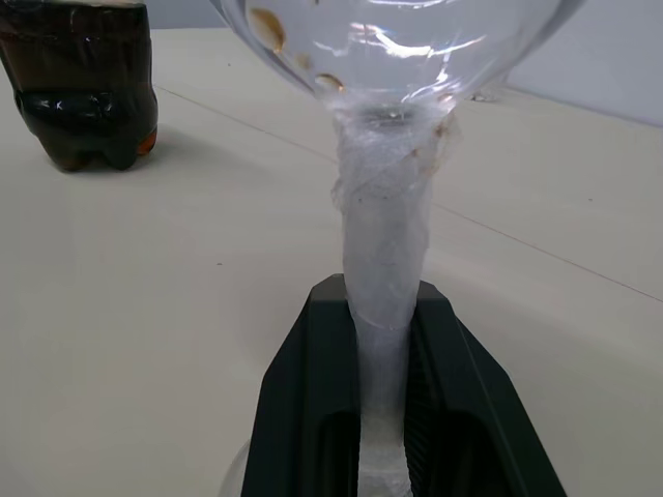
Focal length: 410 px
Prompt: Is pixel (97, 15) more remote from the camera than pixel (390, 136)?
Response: yes

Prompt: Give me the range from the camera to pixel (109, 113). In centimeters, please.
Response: 20.4 cm

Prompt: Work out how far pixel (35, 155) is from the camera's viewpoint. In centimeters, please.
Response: 23.0 cm

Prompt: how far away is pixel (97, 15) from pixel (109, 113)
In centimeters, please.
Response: 4.4 cm

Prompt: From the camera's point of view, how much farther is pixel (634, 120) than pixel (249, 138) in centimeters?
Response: 16.3 cm

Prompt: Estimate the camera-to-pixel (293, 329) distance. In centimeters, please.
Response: 7.0 cm

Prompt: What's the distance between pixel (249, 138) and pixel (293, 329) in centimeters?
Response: 23.8 cm

